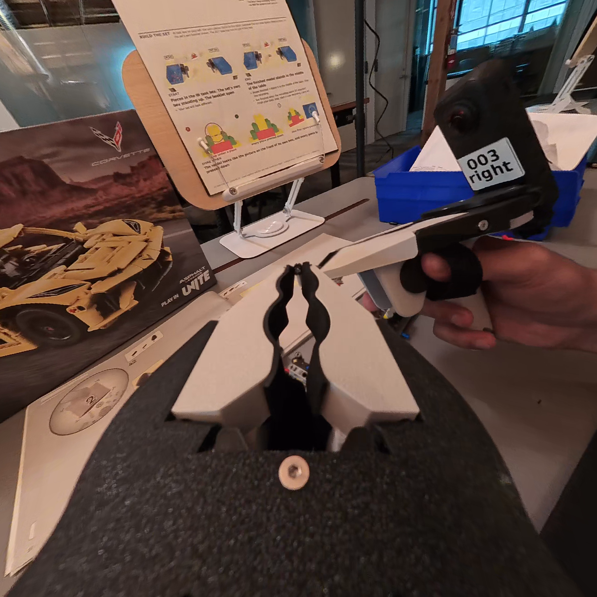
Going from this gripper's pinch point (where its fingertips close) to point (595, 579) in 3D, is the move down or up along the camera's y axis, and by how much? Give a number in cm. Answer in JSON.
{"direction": "down", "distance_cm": 15.4}

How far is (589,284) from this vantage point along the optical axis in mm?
156

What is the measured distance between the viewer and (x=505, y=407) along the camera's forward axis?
0.693ft

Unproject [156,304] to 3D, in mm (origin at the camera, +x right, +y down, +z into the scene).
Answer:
(-221, 10, 389)

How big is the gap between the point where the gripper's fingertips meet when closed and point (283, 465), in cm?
11.3

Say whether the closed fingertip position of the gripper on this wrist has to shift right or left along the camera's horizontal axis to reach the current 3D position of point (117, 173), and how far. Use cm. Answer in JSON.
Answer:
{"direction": "left", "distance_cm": 22.6}

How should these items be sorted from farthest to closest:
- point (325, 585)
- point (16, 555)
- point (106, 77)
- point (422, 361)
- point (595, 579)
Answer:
point (106, 77)
point (16, 555)
point (595, 579)
point (422, 361)
point (325, 585)

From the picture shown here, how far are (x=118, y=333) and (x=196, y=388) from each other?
37.3 cm

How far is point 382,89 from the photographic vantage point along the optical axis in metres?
4.590

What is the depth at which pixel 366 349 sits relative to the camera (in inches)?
3.31

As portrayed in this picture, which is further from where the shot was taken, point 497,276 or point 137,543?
point 497,276

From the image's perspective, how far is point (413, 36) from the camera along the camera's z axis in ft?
14.808

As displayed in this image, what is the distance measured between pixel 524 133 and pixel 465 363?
19.3cm

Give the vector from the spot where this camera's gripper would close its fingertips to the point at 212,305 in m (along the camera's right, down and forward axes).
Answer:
(-0.130, 0.025, 0.225)

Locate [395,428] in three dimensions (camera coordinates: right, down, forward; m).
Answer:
(0.024, 0.032, 0.061)

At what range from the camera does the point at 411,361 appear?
79 millimetres

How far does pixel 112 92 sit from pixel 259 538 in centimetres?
441.4

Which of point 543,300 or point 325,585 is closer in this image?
point 325,585

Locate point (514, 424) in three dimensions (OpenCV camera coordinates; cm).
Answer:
(17.3, 10.1, 20.0)

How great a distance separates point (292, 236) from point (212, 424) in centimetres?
51.5

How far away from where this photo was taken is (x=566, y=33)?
4220 mm

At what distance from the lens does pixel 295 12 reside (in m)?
3.496

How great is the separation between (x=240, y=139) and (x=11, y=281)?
0.369m

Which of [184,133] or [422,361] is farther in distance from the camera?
[184,133]

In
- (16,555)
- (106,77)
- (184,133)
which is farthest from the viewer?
(106,77)

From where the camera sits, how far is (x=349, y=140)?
175.86 inches

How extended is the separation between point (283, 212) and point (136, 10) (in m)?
0.410
